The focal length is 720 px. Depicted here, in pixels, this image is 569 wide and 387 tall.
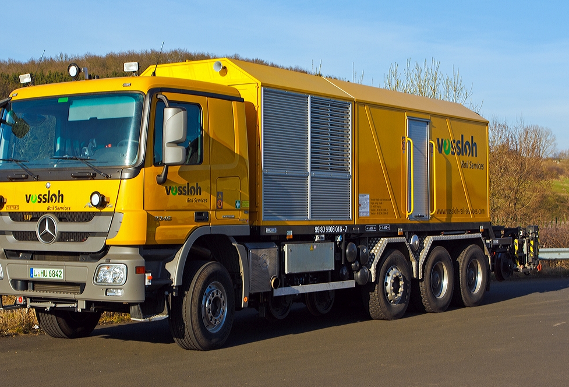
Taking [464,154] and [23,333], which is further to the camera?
[464,154]

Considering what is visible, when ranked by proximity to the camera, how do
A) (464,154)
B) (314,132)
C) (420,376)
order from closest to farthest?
(420,376), (314,132), (464,154)

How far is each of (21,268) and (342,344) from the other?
153 inches

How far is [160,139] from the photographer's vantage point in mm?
7797

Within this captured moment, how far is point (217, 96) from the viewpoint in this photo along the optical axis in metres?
8.63

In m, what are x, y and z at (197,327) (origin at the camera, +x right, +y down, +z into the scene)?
(-0.97, 1.49, 8.02)

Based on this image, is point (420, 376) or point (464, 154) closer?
point (420, 376)

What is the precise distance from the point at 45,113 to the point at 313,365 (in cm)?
416

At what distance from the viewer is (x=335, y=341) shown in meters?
9.12

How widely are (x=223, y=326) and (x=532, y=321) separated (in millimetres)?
5021

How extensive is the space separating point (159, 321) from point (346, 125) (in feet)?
13.2

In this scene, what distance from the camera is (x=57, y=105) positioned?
27.0 ft

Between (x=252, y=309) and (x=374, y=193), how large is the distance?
122 inches

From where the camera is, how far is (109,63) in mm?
41868

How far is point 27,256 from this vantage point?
8.07 m

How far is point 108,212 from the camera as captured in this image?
294 inches

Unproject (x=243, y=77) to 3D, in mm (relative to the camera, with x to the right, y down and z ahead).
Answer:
(-530, -1503, 9326)

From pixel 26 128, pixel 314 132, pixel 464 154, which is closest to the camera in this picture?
pixel 26 128

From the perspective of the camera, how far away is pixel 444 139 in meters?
13.1

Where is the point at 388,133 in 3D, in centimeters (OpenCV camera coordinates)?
(167, -96, 1164)

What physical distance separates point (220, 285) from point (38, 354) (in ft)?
7.06

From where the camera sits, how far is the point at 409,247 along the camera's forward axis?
38.7ft

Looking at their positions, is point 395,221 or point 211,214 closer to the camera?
point 211,214
